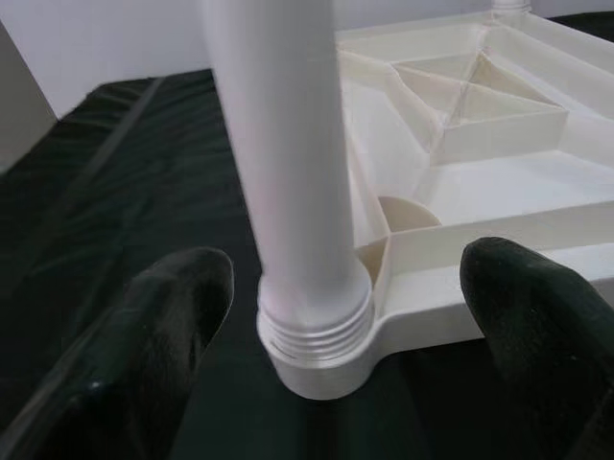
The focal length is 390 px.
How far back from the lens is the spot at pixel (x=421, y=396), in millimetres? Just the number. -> 158
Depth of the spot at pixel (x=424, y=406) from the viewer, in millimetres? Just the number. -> 155
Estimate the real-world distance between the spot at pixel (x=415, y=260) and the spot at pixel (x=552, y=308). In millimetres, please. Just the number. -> 113
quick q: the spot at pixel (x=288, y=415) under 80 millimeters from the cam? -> no
